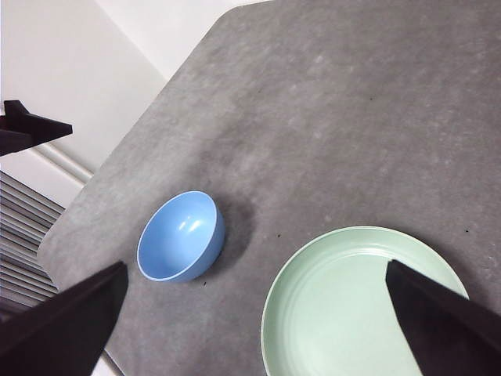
Query: how far sideways is the plate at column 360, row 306 from the tool tip
(Unit: cm) Return JSON. Use signs: + is right.
Result: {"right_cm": 10}
Query: how far sideways is the bowl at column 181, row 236 from the tool tip
(Unit: cm) Return JSON. Count right as positive.
Result: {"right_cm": -11}
Query: What's the remaining forward stroke to the plate in cm? Return JSON.
Result: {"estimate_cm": 19}
Query: Along the tool's pointing axis, how far past the tip is the bowl in cm? Return JSON.
Result: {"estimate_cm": 37}
